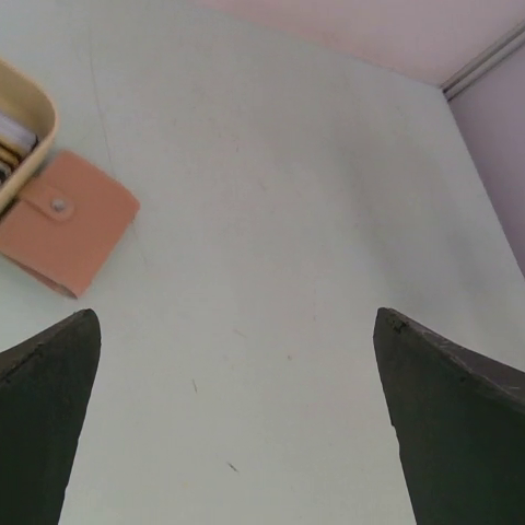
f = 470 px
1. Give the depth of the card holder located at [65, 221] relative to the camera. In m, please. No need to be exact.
Depth: 0.36 metres.
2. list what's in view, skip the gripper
pinkish-brown wallet with a snap, cream container with items inside, white tabletop, pale pink and purple panels
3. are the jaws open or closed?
The gripper is open, with its jaws wide apart.
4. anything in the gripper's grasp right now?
no, nothing
